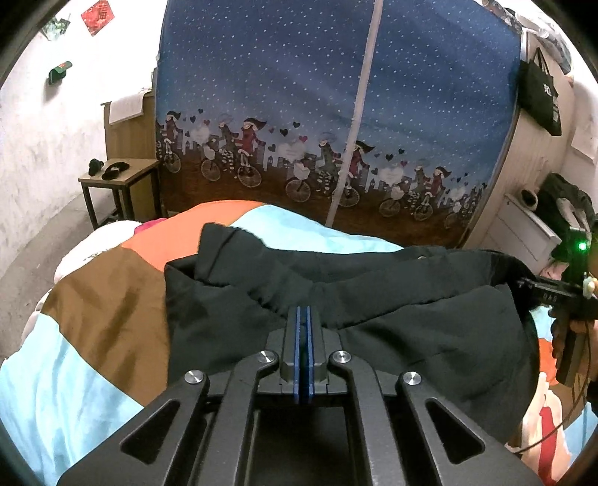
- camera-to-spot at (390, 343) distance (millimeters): 157
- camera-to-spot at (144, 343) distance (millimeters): 181
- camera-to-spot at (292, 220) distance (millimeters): 420
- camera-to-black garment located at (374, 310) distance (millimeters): 166
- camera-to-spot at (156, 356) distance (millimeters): 180
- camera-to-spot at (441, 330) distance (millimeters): 157
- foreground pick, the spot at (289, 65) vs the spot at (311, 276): spot at (311, 276)
